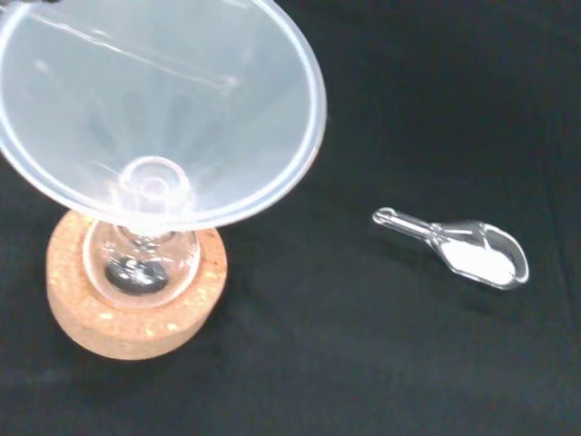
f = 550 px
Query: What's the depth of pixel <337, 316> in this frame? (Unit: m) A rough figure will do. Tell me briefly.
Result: I'd say 0.31 meters.
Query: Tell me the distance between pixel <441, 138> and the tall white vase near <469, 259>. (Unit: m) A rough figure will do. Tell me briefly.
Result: I'd need a view that shows the tall white vase, and this one doesn't.
